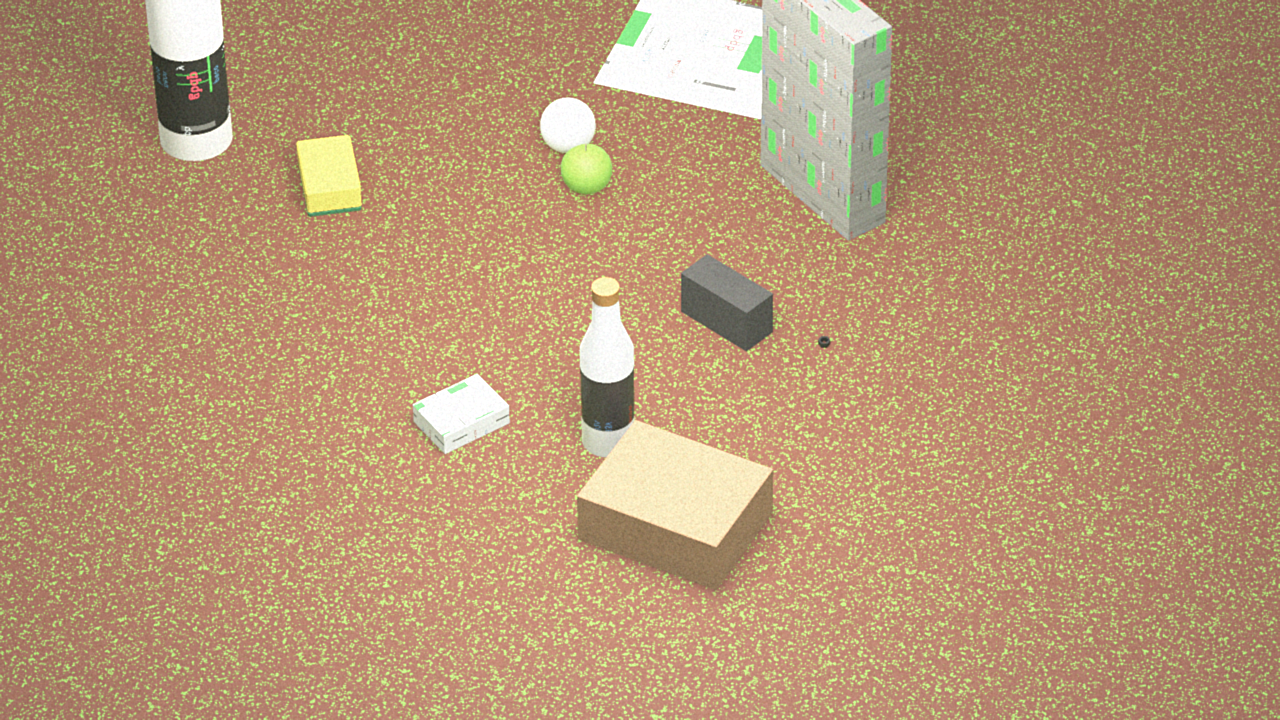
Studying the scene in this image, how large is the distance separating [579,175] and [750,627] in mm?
738

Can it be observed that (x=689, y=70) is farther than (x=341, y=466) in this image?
Yes

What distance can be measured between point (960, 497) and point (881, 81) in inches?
20.39

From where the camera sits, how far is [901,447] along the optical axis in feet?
16.80

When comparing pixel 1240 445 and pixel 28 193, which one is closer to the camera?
pixel 1240 445

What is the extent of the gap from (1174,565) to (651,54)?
106.8cm

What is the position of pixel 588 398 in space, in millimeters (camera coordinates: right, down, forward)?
(-58, 43, 5064)

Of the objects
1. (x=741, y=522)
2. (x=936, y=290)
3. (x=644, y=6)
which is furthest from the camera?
(x=644, y=6)

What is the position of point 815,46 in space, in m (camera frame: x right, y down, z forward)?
(0.203, -0.363, 5.255)

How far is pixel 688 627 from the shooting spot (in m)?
4.92

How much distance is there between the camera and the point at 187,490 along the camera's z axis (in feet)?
16.67

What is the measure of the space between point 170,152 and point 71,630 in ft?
2.63

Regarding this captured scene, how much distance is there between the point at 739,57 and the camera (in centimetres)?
564.0

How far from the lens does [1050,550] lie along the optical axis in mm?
4997

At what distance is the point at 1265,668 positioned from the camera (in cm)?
486.2

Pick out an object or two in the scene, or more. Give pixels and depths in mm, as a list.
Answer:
- bottle (606, 373): 5027 mm
- box (461, 414): 5127 mm

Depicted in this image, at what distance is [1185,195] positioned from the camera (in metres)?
5.44

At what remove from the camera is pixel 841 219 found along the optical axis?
537.4cm
